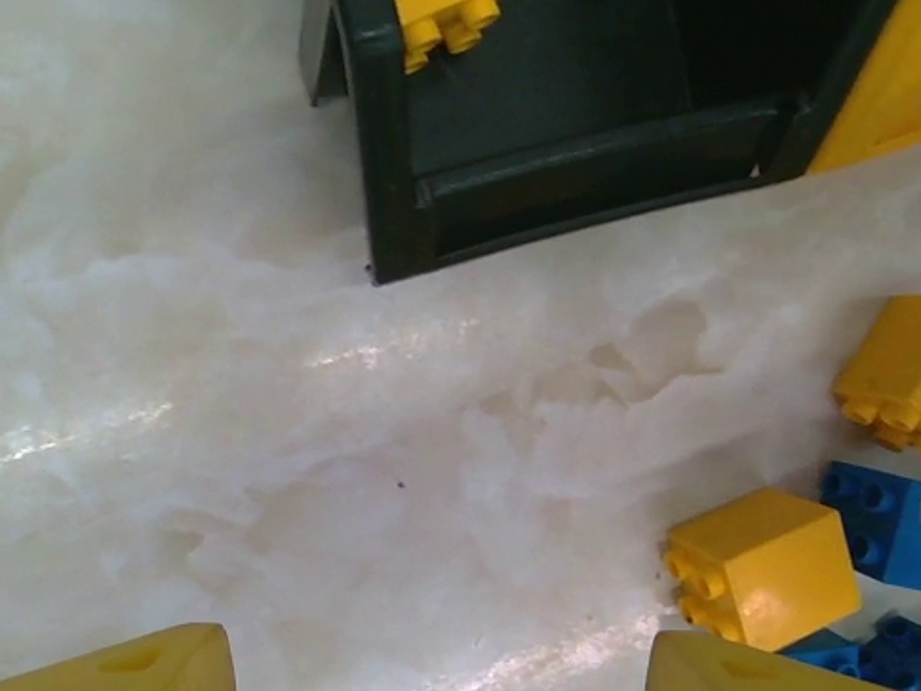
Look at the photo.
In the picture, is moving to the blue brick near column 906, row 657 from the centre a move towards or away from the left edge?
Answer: Away from.
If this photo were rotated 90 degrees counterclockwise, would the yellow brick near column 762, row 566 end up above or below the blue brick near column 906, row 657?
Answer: Below.
